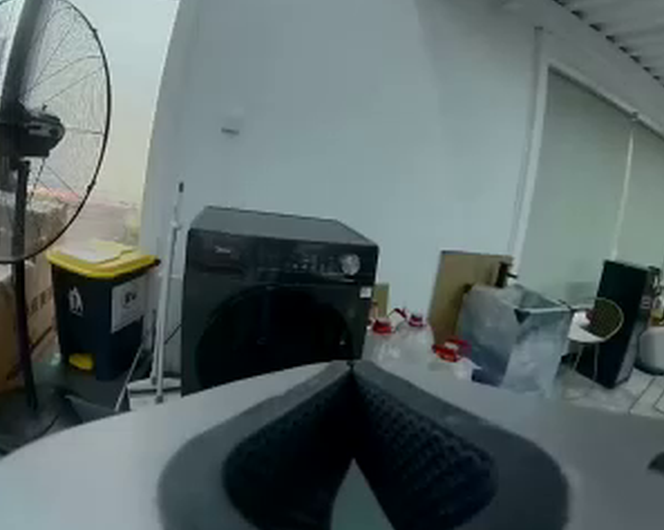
Input: What's the distance to pixel (213, 61) from the camera position?
Output: around 1.40 meters
Input: Which one's further back, pixel (575, 343) or pixel (204, 370)?
Output: pixel (575, 343)
Input: What's nearer the camera in this picture, pixel (495, 343) or pixel (195, 65)?
Output: pixel (195, 65)
Input: Roughly how far is pixel (204, 370) from pixel (195, 65) in the actual scene?
Output: around 1.35 meters
Input: How much distance separates the camera from pixel (162, 121)?
Output: around 1.41 meters
